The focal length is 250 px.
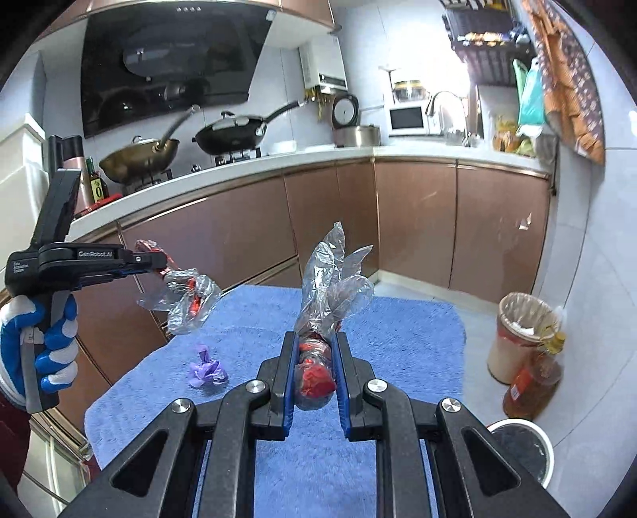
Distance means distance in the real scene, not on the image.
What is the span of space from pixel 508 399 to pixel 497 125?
141.5 cm

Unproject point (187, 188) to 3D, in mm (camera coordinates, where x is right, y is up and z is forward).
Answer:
(-347, 242, 573)

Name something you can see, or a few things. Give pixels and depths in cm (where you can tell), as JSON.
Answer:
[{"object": "oil bottle", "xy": [534, 383]}, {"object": "lined wicker basket", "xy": [517, 335], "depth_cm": 57.6}, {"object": "towel", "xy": [398, 330], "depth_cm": 43.9}, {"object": "purple scrap", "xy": [206, 368], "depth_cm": 35.0}]

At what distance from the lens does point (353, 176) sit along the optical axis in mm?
1074

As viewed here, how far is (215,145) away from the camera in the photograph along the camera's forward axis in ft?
2.801

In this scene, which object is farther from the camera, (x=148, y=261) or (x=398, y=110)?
(x=398, y=110)

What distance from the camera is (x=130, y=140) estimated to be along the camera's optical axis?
759 millimetres

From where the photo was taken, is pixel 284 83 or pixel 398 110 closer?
pixel 284 83

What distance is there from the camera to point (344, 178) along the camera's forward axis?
103.1 cm

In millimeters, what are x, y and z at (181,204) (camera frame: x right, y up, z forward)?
(-366, 201, 583)

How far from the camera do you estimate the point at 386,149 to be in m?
1.073

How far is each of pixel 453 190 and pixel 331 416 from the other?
3.442ft

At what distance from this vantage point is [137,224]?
504 mm

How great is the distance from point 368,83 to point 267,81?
776 millimetres

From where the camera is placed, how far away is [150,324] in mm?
585

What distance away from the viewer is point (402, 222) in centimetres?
119.5

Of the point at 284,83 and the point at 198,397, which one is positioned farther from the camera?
the point at 284,83

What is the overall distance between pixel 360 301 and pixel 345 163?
39.92 inches
